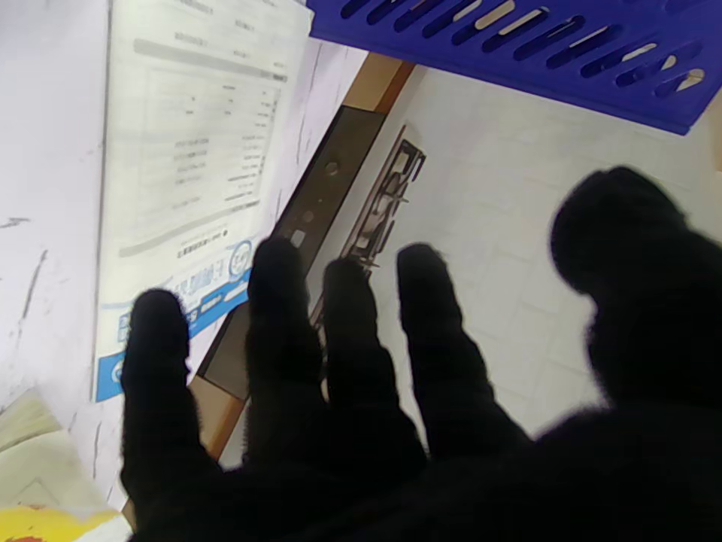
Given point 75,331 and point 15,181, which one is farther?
point 75,331

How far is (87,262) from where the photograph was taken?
0.230m

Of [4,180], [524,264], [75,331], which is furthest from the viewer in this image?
[524,264]

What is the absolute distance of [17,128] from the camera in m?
0.166

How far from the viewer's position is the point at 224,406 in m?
0.538

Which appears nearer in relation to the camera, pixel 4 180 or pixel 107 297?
pixel 4 180

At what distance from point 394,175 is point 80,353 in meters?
0.466

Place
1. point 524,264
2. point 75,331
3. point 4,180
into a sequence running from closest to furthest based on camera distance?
1. point 4,180
2. point 75,331
3. point 524,264

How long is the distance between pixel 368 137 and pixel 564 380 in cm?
43.7

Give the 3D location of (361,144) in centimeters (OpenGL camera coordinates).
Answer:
(-0.1, 18.8, -61.0)

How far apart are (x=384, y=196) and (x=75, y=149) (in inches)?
17.70

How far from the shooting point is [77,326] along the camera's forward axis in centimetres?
24.3

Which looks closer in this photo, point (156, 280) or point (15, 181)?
point (15, 181)

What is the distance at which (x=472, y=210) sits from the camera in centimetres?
60.0

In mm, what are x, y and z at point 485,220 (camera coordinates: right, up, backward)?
(173, 71, -599)

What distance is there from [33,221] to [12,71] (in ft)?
0.231

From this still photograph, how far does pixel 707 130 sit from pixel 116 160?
0.607 meters

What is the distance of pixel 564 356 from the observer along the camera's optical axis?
0.589 m

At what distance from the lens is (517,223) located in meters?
0.599

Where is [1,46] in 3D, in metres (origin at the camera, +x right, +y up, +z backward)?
(-0.143, 0.090, -0.148)

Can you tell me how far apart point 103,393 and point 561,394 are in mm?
557

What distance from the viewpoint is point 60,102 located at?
179mm

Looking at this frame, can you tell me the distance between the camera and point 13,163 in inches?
6.67
